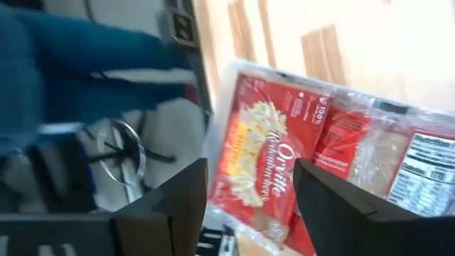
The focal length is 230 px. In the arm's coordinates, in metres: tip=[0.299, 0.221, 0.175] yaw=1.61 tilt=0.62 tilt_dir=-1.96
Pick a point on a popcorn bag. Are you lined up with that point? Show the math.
Popcorn bag: at (280, 106)
Going straight down, the gripper lands at: (312, 136)
Offset right in the picture ≈ -0.033 m
Offset up in the picture ≈ 0.027 m
Picture right, in the arm's axes = (cos(yaw), sin(yaw)) = (cos(1.61), sin(1.61)) = (-0.039, 0.999)
Picture up, in the arm's axes = (-sin(yaw), cos(yaw)) = (-0.999, -0.039)
Move = offset right * picture right + offset up * picture up = -0.033 * (-0.039, 0.999) + 0.027 * (-0.999, -0.039) = (-0.026, -0.034) m
Goal = tip + move = (0.299, 0.221) + (-0.026, -0.034) = (0.273, 0.187) m
Length of the move = sqrt((-0.026)^2 + (-0.034)^2) = 0.043 m
Lined up (within 0.02 m)? 0.043 >= 0.02, so no
